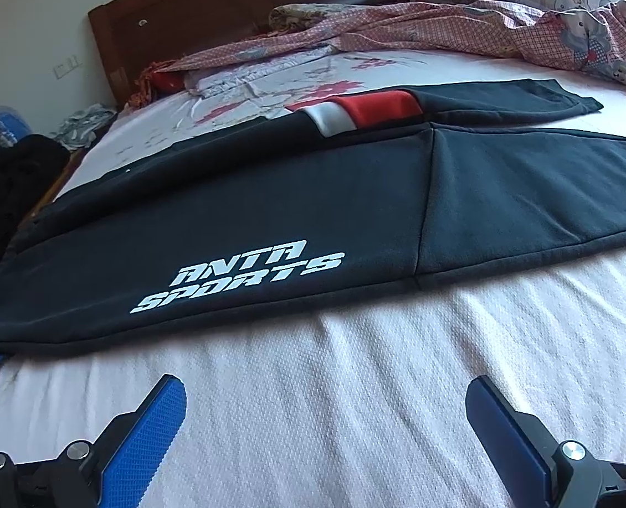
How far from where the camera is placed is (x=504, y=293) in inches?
6.52

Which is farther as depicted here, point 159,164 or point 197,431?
point 159,164

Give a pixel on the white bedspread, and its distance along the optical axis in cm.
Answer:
(383, 412), 13.6 cm

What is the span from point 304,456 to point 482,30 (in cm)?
88.5

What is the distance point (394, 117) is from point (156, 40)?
5.816 feet

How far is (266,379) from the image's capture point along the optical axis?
161 mm

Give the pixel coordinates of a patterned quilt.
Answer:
(521, 30)

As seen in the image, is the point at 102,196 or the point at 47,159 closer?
the point at 102,196

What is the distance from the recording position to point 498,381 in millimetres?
129

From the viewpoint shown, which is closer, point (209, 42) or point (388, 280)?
point (388, 280)

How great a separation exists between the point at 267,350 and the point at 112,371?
11.0cm

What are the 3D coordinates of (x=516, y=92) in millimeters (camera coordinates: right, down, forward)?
(294, -249, 401)

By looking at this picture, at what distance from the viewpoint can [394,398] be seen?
13.9 cm

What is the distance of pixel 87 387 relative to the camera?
17.8 cm

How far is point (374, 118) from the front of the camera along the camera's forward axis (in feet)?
1.043

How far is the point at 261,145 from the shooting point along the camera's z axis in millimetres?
325

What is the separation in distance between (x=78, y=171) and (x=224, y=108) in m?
0.407

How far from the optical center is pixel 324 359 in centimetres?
16.2

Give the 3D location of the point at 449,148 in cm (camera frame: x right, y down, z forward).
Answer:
(11.6, -9.3, 27.0)
